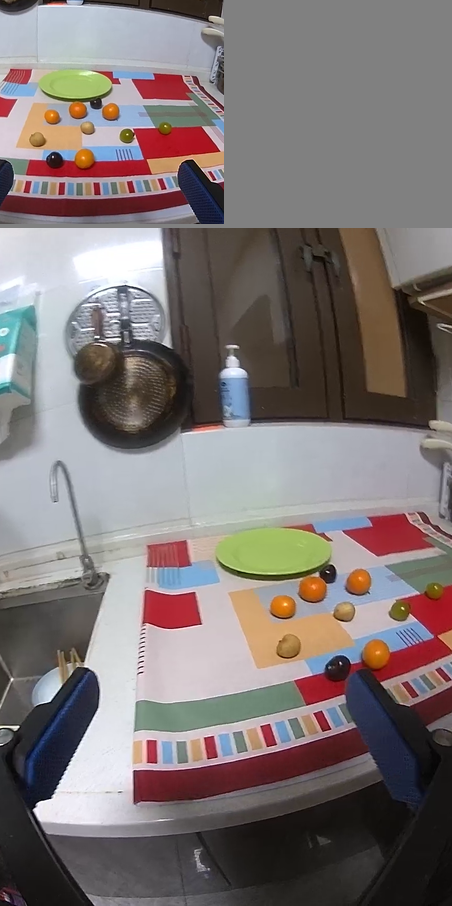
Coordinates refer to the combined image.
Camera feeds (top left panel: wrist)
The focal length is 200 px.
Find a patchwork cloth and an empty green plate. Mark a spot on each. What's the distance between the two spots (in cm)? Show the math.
Patchwork cloth: at (174, 144), depth ≈ 39.0 cm
Empty green plate: at (75, 84), depth ≈ 62.1 cm
Offset in the image plane ≈ 26.8 cm
Depth offset = 62.1 − 39.0 = 23.1 cm
Distance = √(offset in the image plane² + depth offset²) = √(26.8² + 23.1²) = 35.4 cm
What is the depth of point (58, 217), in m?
0.232
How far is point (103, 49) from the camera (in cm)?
69.8
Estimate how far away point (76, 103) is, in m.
0.453
